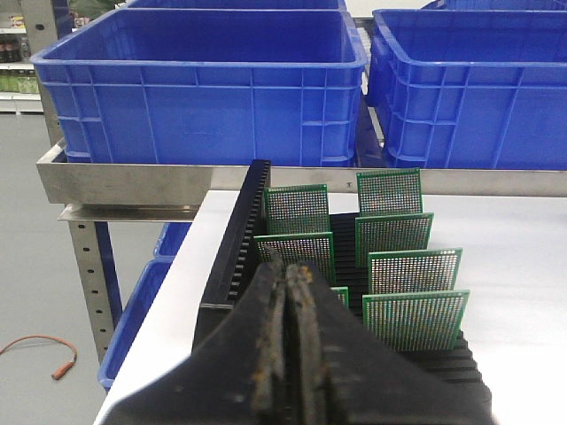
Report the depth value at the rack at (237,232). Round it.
approximately 33 cm

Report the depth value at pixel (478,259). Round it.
approximately 46 cm

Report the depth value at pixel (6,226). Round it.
approximately 201 cm

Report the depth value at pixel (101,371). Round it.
approximately 80 cm

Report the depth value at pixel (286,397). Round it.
approximately 10 cm

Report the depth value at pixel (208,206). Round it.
approximately 57 cm

